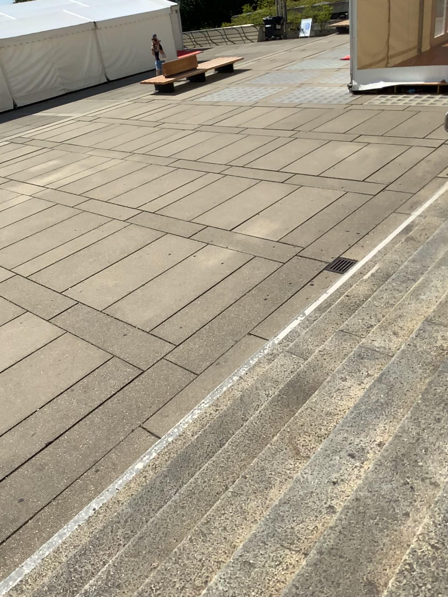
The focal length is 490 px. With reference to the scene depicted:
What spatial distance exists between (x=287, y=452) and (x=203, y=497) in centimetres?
48

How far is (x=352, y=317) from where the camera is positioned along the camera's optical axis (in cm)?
377

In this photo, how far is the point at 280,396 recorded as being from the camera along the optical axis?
3.18 m

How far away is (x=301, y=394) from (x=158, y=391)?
131cm

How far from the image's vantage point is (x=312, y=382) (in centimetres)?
314

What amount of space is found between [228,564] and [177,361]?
2358mm

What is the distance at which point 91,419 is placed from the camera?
3.75 meters

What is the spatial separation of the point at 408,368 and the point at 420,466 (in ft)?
2.53

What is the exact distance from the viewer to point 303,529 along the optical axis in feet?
6.49

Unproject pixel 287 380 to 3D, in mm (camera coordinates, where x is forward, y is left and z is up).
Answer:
(3371, -437, -601)

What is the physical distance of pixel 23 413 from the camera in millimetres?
3895

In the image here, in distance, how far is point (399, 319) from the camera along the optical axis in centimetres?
335

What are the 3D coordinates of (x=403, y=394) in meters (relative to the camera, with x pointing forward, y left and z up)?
(2.46, -0.90, -0.51)

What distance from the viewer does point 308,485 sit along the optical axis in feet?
7.18

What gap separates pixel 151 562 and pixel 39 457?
1551 millimetres

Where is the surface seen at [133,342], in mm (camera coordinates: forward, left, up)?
(4590, 835, -472)

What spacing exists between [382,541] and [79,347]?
3396 millimetres

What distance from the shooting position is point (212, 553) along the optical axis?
6.91ft
